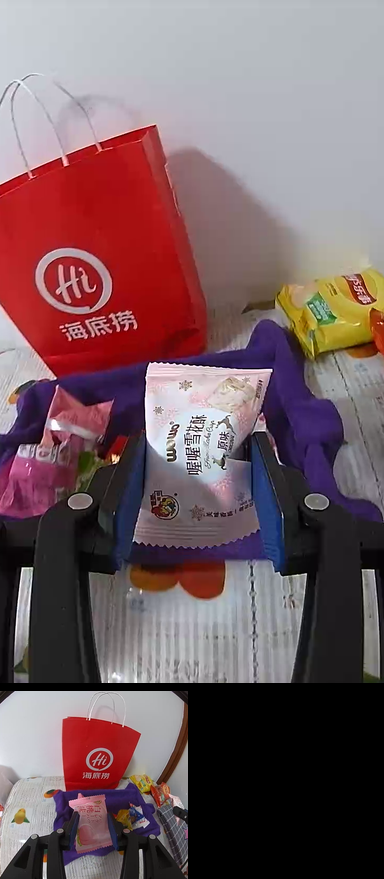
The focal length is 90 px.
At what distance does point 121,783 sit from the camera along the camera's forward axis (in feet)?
1.496

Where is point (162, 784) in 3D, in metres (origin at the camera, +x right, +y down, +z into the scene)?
(0.415, -0.012, 0.417)

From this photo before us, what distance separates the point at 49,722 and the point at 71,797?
0.997 ft

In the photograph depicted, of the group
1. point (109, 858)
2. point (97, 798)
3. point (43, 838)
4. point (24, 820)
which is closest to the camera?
point (43, 838)

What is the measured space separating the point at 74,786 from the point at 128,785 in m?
0.249

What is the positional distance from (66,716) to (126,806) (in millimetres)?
425

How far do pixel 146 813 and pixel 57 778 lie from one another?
16.77 inches

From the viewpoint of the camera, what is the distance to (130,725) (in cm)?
30.8

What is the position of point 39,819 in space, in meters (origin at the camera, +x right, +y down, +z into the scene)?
(-0.182, 0.114, 0.242)

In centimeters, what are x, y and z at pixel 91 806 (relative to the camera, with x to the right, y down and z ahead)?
(-0.4, 2.8, 11.6)

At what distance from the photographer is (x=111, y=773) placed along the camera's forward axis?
32.0cm

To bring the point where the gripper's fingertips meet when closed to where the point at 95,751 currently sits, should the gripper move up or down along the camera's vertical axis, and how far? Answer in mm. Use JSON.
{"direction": "up", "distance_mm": 141}

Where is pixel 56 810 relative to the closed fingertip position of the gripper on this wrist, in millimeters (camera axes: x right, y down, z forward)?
(-113, 33, 122)

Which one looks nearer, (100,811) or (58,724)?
(100,811)

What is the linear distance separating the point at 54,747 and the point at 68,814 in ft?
0.900

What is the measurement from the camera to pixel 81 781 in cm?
32.6

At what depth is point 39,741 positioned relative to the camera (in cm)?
28.6

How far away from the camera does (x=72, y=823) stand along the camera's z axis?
0.084 meters

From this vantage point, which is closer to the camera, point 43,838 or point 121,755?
point 43,838

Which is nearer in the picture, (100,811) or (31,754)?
(100,811)

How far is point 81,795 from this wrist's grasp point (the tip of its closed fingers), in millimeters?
161

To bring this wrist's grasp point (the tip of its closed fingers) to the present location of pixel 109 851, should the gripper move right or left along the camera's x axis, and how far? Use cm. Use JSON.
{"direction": "right", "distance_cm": 4.5}

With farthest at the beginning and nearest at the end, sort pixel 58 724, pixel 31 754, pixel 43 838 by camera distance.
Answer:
pixel 31 754, pixel 58 724, pixel 43 838

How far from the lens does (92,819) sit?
10.5 cm

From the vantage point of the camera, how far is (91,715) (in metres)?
0.263

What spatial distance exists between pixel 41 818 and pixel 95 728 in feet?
1.045

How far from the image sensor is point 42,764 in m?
0.358
